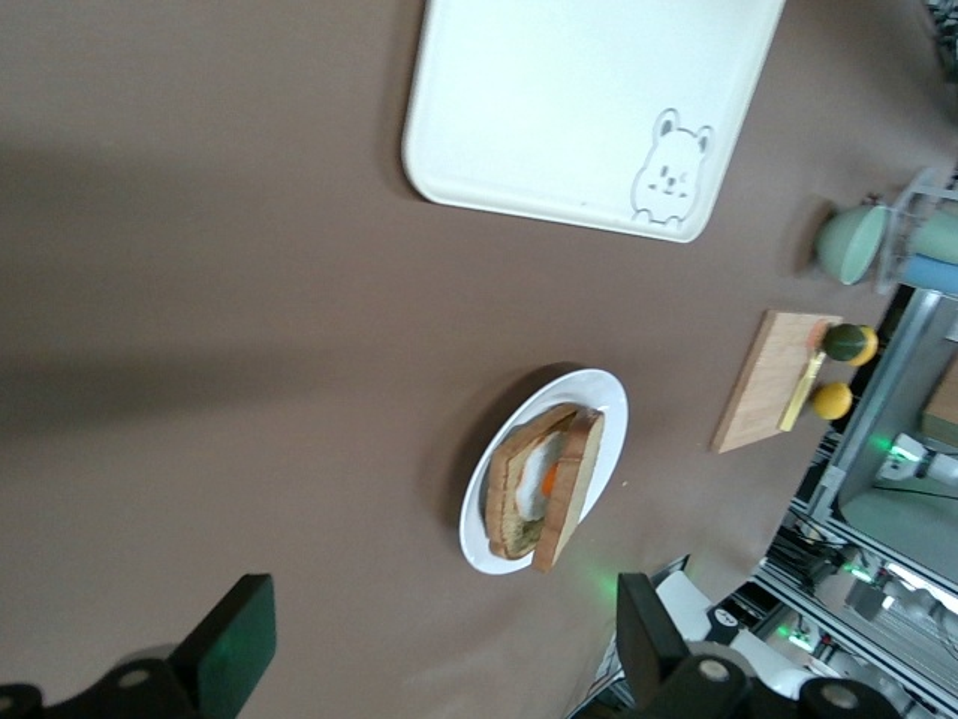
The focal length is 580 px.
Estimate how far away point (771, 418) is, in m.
1.036
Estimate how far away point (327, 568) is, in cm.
45.2
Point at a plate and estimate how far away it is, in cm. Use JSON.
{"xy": [590, 388], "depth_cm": 55.6}
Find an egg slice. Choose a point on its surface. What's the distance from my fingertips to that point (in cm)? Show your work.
Where the fingertips would meet: pixel (447, 585), depth ≈ 16.4 cm
Egg slice: pixel (530, 501), depth ≈ 53.7 cm
Forward = object depth - fingertip depth = 53.7 - 16.4 = 37.3 cm
Right of the fingertips ≈ 5.4 cm
Down from the fingertips ≈ 6.2 cm
Total distance = √(forward² + right² + down²) = √(37.3² + 5.4² + 6.2²) = 38.2 cm
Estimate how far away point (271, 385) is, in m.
0.355
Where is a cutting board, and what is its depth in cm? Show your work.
Location: (783, 348)
Opposite edges: (731, 449), (804, 313)
Span in the image = √((804 - 731)² + (449 - 313)²) = 154 px
True span ≈ 24.7 cm
Depth = focal length · true span / span in the image = 580 · 24.7 / 154 = 93.0 cm
